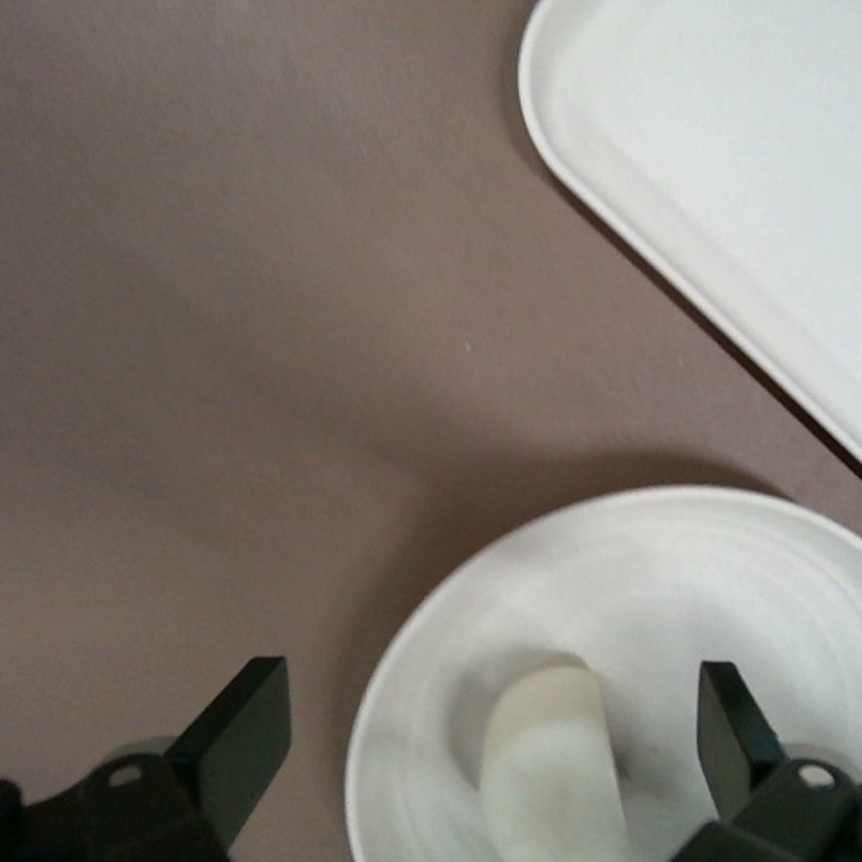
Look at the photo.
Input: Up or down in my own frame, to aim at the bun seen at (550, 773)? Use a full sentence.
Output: In my own camera frame, to point at the bun seen at (550, 773) I have to go down.
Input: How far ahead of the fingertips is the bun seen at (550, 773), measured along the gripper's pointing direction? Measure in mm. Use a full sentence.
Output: The gripper's remaining advance to be level with the bun seen at (550, 773) is 32 millimeters.
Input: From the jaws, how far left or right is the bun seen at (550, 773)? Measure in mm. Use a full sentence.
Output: The lateral move that lines the hand up with the bun seen at (550, 773) is 14 millimeters to the right.
